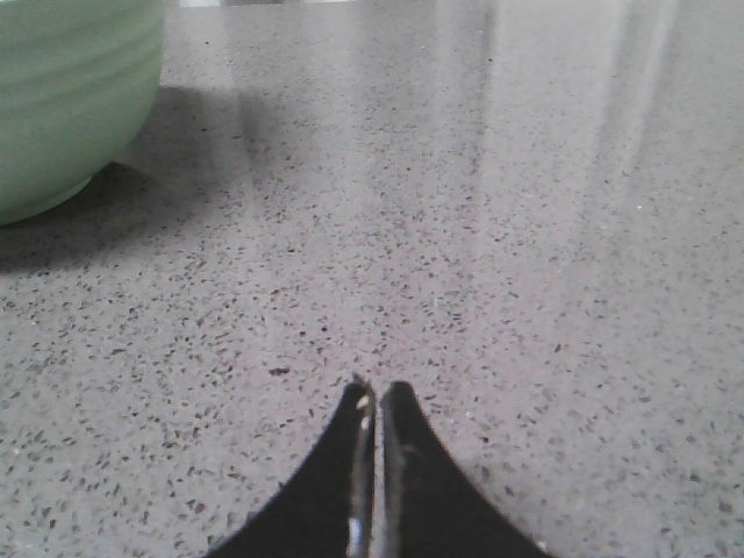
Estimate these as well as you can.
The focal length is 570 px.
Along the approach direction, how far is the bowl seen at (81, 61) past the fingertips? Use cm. 11.3 centimeters
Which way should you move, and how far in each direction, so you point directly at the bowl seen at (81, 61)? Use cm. 10.1 centimeters to the left, 6.8 centimeters up
